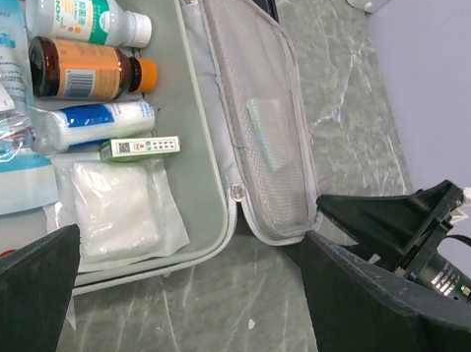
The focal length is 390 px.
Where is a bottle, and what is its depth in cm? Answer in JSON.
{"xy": [60, 12], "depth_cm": 28.8}
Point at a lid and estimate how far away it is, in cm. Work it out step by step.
Position in the image: (148, 66)
Endpoints: (146, 93), (147, 59)
Apparent size = √((147 − 146)² + (93 − 59)²) = 34 px
True size ≈ 2.8 cm
Depth = focal length × true size / apparent size = 390 × 2.8 / 34 = 32.1 cm
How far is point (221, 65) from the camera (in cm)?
31.6
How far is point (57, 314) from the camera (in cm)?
12.7
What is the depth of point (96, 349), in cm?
28.9
